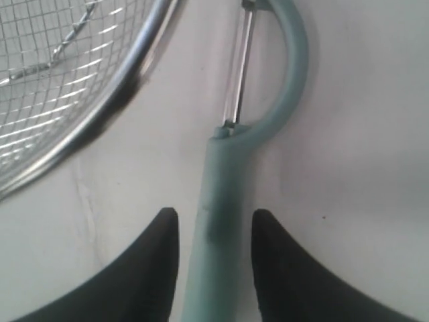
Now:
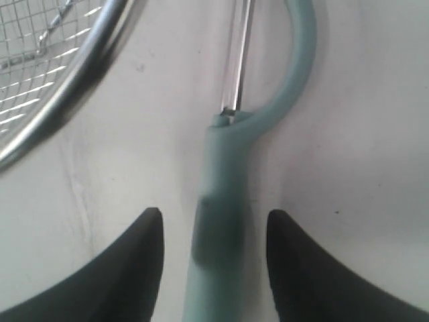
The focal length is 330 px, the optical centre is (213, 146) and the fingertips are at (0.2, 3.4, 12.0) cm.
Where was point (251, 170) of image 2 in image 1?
[249, 178]
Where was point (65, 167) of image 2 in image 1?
[73, 172]
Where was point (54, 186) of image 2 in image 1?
[62, 189]
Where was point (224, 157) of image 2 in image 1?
[225, 166]
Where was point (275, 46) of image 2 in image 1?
[271, 66]
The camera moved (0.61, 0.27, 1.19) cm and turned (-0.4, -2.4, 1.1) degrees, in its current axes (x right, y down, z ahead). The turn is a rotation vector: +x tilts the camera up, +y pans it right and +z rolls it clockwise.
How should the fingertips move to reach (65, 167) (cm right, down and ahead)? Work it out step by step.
Same point in image 1: (73, 172)
Lens distortion: small
Without the rotation = (73, 172) rotated by (0.4, 2.4, -1.1) degrees = (90, 172)
Disparity in x = 90 - 65 = 25 px
Pixels from centre = 90 - 213 = -123 px
Depth = (focal length * move right - pixels from centre * move ahead) / disparity = (330 * 0.61 - (-123) * 1.19) / 25 = (201.3 - (-146.37)) / 25 = 347.67 / 25 = 13.9 cm
Right of the camera = (x - centre x) * depth / focal length = (65 - 213) * 13.9 / 330 = -6.2 cm
Down from the camera = (y - centre y) * depth / focal length = (167 - 146) * 13.9 / 330 = 0.9 cm
From the fingertips = (right, down, depth) - fingertips = (-6.2, 0.9, 13.9) - (0.2, 3.4, 12.0) = (-6.4, -2.5, 1.9) cm
Between the fingers? no
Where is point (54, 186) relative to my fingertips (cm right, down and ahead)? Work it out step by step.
Same point in image 1: (62, 189)
Lens distortion: small
Without the rotation = (62, 189) rotated by (0.4, 2.4, -1.1) degrees = (79, 189)
Disparity in x = 79 - 54 = 25 px
Pixels from centre = 79 - 213 = -134 px
Depth = (focal length * move right - pixels from centre * move ahead) / disparity = (330 * 0.61 - (-134) * 1.19) / 25 = (201.3 - (-159.46)) / 25 = 360.76 / 25 = 14.4 cm
Right of the camera = (x - centre x) * depth / focal length = (54 - 213) * 14.4 / 330 = -6.9 cm
Down from the camera = (y - centre y) * depth / focal length = (186 - 146) * 14.4 / 330 = 1.7 cm
From the fingertips = (right, down, depth) - fingertips = (-6.9, 1.7, 14.4) - (0.2, 3.4, 12.0) = (-7.1, -1.7, 2.4) cm
Between the fingers? no
